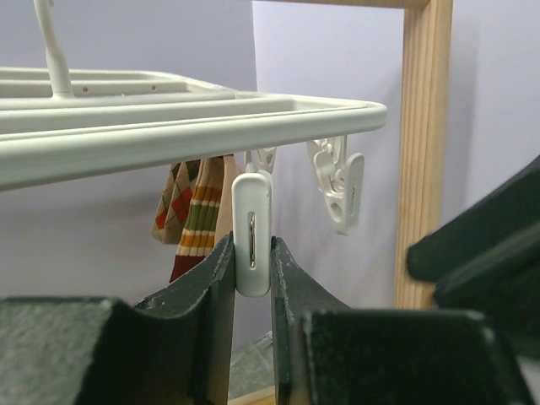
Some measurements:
(1) Would you say pixel (422, 141) lies more than 16cm from where the camera is? Return JSON.
Solution: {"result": true}
(2) Is the camera more than 30cm away from pixel (368, 13)? Return JSON.
Solution: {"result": true}
(3) Quick one: pixel (353, 245) or pixel (243, 191), which is farther out from the camera? Return JSON.
Solution: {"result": "pixel (353, 245)"}
